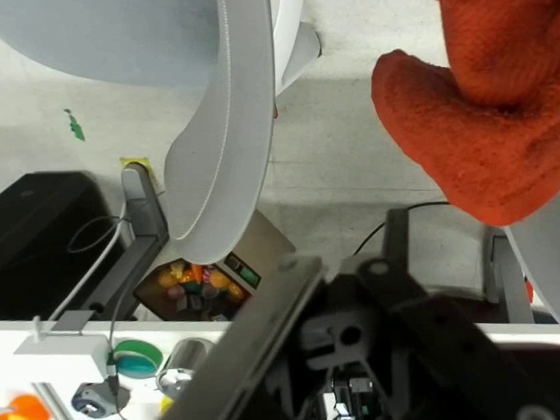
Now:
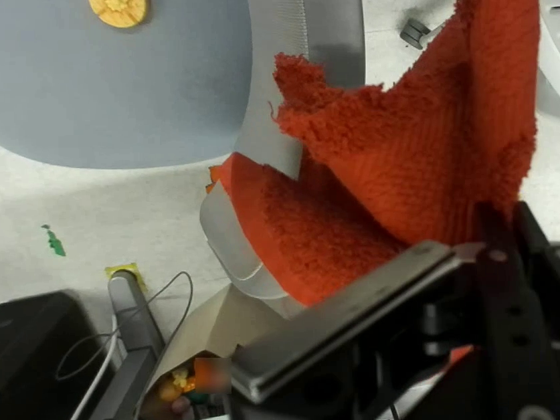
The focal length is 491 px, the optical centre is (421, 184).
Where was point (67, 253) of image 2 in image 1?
[87, 138]
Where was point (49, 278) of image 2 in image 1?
[69, 158]
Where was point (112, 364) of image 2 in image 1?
[121, 244]
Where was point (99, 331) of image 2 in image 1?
[112, 213]
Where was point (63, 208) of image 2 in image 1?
[84, 97]
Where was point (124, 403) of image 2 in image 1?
[125, 283]
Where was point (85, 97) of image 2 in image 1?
[83, 9]
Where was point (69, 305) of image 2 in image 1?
[87, 186]
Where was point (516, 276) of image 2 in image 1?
on the gripper
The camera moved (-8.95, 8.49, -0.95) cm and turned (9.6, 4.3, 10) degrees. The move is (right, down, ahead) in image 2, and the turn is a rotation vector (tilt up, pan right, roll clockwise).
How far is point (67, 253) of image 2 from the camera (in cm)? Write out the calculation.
Same point in image 1: (87, 138)
Lens distortion: small
With the camera's turn undone = (87, 138) rotated by (-9.6, -4.3, -10) degrees = (31, 286)
Shift in x = 31 - 67 = -36 px
Pixels from centre = 31 - 421 = -390 px
Depth = (focal length · move right - pixels from centre · move ahead) / shift = (491 · (-8.95) - (-390) · (-0.95)) / (-36) = (-4394.45 - 370.5) / (-36) = -4764.95 / (-36) = 132.4 cm
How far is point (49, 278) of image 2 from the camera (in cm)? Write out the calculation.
Same point in image 1: (69, 158)
Lens distortion: small
With the camera's turn undone = (69, 158) rotated by (-9.6, -4.3, -10) degrees = (12, 311)
Shift in x = 12 - 49 = -37 px
Pixels from centre = 12 - 421 = -409 px
Depth = (focal length · move right - pixels from centre · move ahead) / shift = (491 · (-8.95) - (-409) · (-0.95)) / (-37) = (-4394.45 - 388.55) / (-37) = -4783 / (-37) = 129.3 cm
